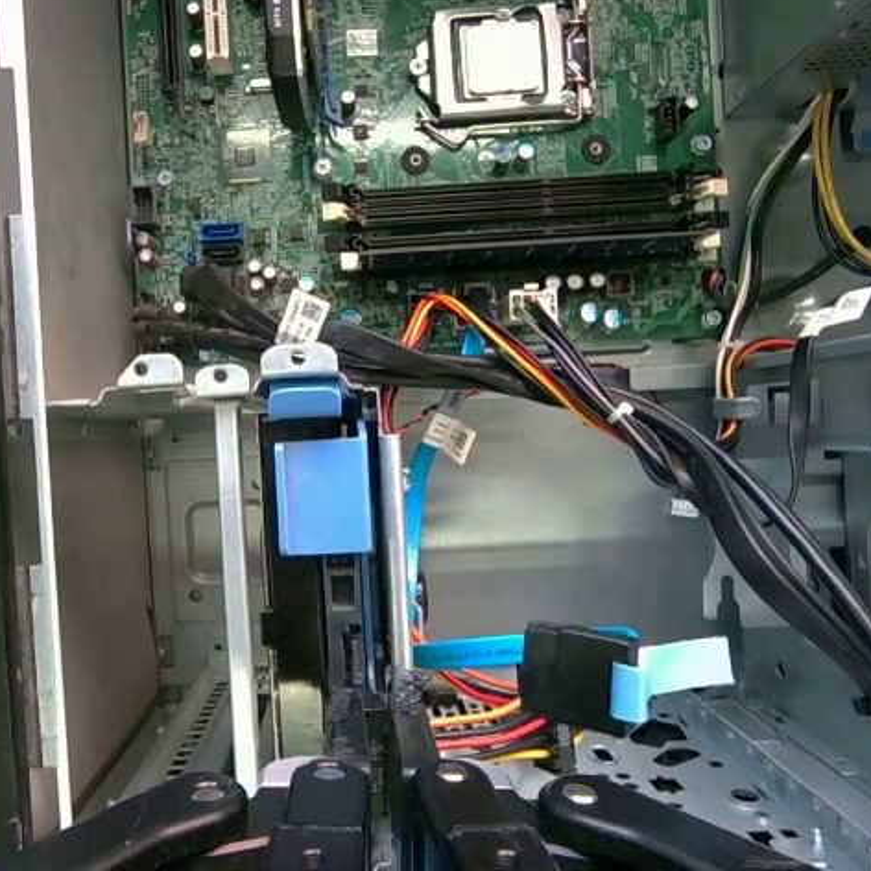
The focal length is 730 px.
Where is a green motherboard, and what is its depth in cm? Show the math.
Pixel: (218, 159)
Opposite edges: (130, 164), (715, 164)
Apparent size = 715 − 130 = 585 px
Physical size ≈ 24.4 cm
Depth = focal length × physical size / apparent size = 730 × 24.4 / 585 = 30.4 cm
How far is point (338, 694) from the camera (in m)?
0.17
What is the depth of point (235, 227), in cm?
30.1
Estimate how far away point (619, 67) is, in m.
0.30
